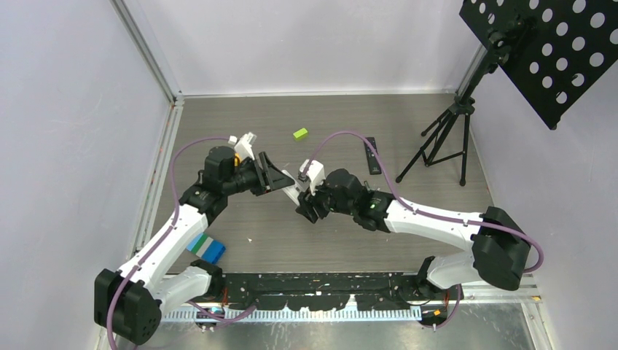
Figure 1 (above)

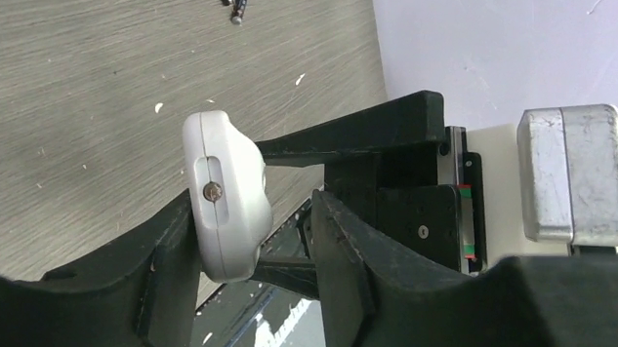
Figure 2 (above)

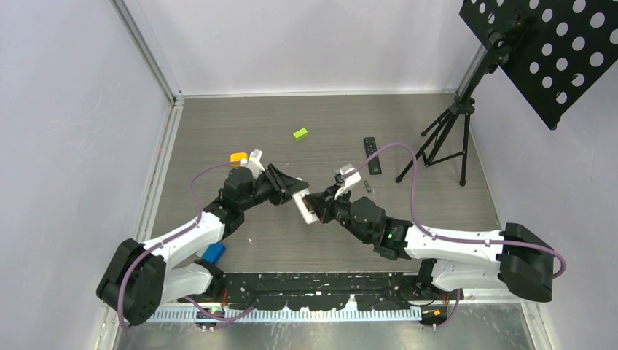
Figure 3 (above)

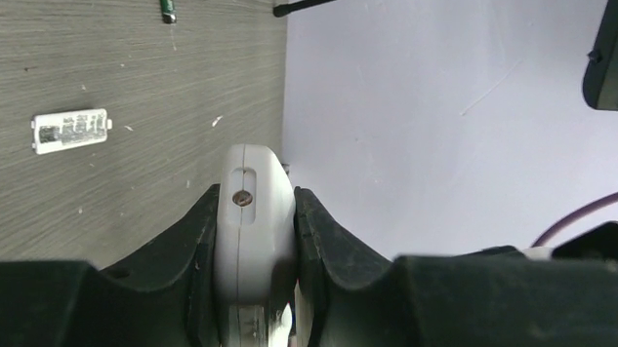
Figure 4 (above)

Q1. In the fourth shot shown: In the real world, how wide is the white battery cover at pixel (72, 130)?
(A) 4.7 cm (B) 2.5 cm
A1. B

